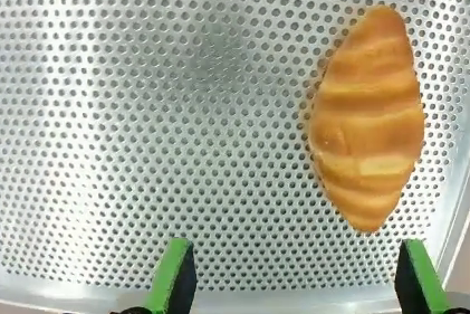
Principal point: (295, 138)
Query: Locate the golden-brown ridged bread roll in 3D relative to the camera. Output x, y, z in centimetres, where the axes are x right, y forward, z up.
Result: 3.9, 22.0, 1.5
